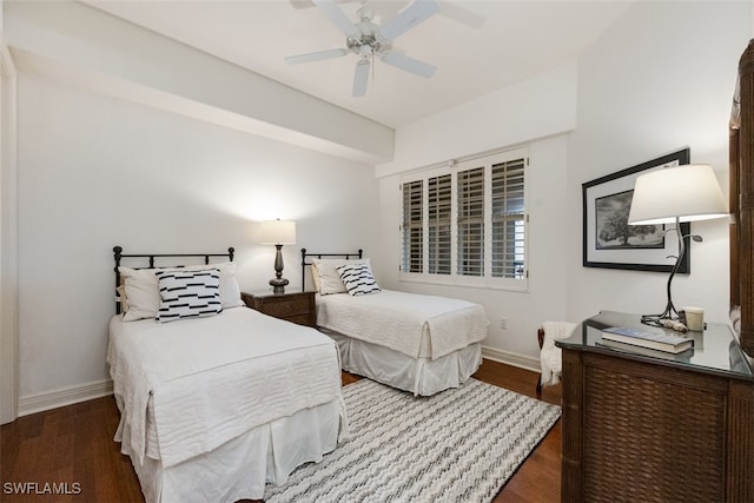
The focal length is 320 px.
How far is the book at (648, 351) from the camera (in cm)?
119.8
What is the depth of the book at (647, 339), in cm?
124.9
